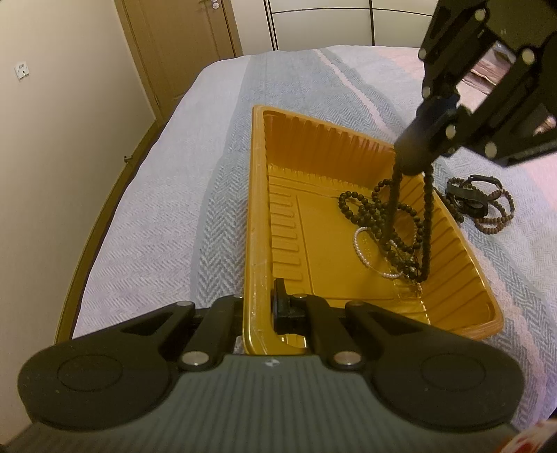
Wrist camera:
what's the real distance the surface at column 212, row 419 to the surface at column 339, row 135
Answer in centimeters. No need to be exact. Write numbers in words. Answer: Thirty-one centimetres
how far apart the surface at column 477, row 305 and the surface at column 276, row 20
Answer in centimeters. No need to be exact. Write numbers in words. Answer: Two hundred twenty-nine centimetres
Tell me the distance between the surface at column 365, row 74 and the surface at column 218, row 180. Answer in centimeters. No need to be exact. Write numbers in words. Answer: Sixty-six centimetres
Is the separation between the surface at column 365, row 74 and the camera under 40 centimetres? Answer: No
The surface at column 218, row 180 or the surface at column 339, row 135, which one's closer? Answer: The surface at column 339, row 135
